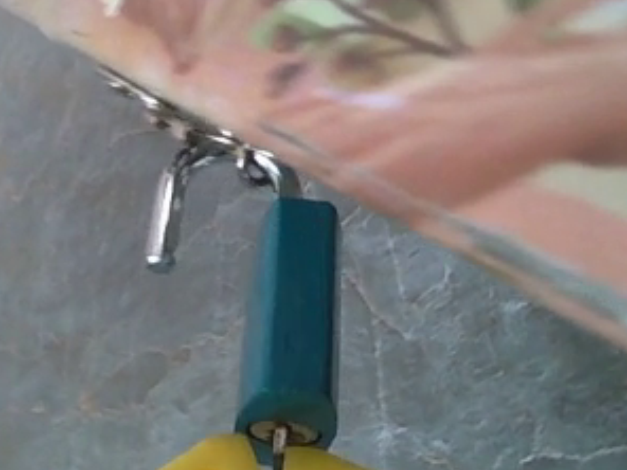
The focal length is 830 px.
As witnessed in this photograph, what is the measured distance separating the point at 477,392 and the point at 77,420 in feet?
0.582

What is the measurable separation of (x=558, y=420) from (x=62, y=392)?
0.695 ft

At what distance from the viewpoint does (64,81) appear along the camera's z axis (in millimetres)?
386

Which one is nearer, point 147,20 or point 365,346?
point 147,20

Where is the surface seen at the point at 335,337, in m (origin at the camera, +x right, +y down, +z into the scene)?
(0.003, 0.012, 0.100)

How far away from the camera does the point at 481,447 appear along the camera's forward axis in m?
0.149

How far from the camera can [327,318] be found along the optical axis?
100mm

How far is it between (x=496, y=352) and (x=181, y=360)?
11.4cm

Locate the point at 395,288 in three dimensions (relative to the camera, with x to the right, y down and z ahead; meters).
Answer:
(0.017, 0.011, 0.175)

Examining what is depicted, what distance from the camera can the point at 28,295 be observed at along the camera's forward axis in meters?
0.358

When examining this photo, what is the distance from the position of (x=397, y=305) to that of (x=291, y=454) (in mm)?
88

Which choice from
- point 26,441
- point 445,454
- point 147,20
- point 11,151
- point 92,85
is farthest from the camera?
point 11,151

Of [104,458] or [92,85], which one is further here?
[92,85]

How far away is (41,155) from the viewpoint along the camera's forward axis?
39.0 cm

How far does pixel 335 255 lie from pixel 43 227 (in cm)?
28.4

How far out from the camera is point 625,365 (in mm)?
131

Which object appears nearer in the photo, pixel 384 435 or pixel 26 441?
pixel 384 435

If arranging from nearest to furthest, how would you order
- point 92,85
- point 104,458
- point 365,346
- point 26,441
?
point 365,346 → point 104,458 → point 26,441 → point 92,85

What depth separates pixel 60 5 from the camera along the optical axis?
11.9cm

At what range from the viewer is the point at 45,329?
0.331m

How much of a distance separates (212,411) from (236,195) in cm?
6.0

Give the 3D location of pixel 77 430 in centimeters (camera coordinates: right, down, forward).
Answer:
(-8.1, 6.7, 28.4)

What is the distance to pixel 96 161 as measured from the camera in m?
0.329
